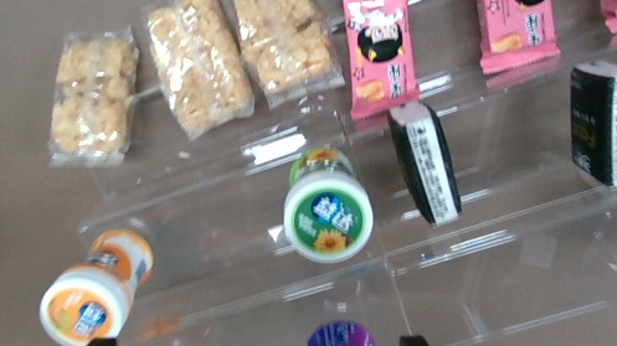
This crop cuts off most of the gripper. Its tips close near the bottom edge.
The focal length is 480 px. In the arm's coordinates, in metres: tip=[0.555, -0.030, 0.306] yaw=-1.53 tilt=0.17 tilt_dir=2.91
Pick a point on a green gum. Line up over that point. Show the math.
Green gum: pixel (328, 211)
Spot straight below the gripper: (289, 191)
Offset right in the picture: about 0.025 m
Offset up in the picture: about -0.010 m
Picture right, in the arm's axes = (cos(yaw), sin(yaw)) = (cos(-1.53), sin(-1.53)) = (0.041, -0.999)
Picture up, in the arm's axes = (-sin(yaw), cos(yaw)) = (0.999, 0.041)
Move = offset right * picture right + offset up * picture up = 0.025 * (0.041, -0.999) + (-0.010) * (0.999, 0.041) = (-0.009, -0.025) m
New position = tip + move = (0.555, -0.030) + (-0.009, -0.025) = (0.546, -0.055) m
Length of the move = sqrt((-0.009)^2 + (-0.025)^2) = 0.027 m
Already lined up (within 0.02 m)? 0.027 >= 0.02, so no
